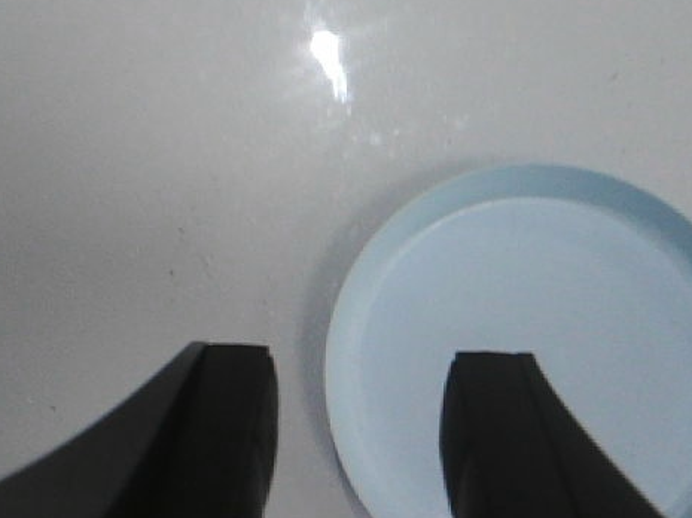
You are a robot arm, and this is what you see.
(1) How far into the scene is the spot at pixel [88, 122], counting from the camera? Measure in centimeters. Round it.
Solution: 35 centimetres
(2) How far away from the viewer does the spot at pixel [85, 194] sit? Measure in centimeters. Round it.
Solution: 35 centimetres
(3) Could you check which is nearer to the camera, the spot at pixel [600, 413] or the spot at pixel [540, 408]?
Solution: The spot at pixel [540, 408]
